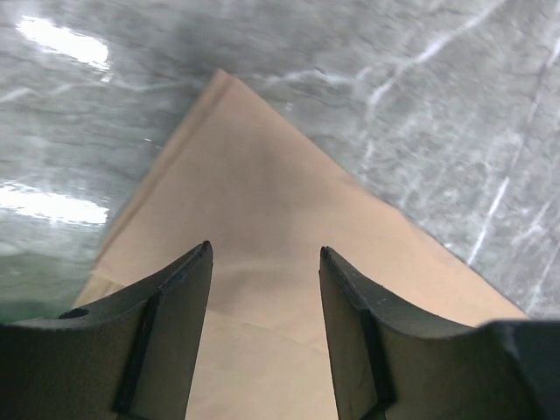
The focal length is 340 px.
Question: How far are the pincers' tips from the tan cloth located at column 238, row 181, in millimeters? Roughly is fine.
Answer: 54mm.

